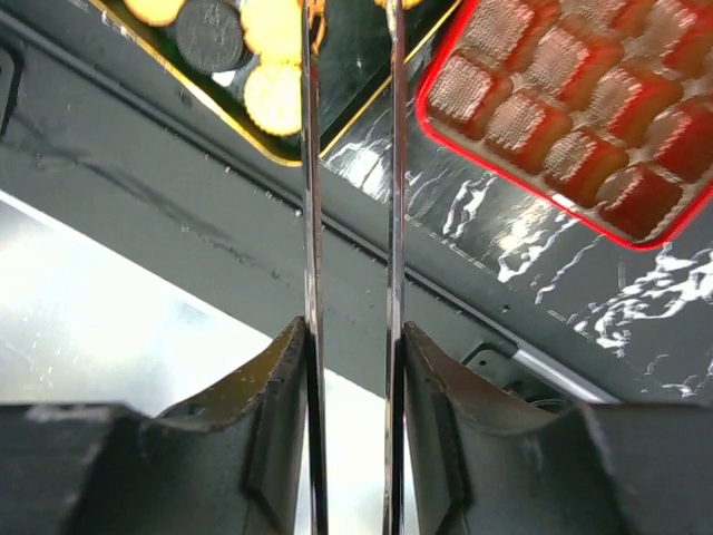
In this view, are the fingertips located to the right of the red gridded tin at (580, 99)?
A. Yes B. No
B

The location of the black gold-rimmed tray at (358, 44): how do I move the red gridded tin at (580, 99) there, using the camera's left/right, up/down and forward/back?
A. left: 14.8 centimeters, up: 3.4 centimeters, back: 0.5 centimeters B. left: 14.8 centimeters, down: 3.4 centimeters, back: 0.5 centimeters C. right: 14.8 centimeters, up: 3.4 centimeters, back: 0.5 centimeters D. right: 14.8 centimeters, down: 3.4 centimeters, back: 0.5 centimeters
A

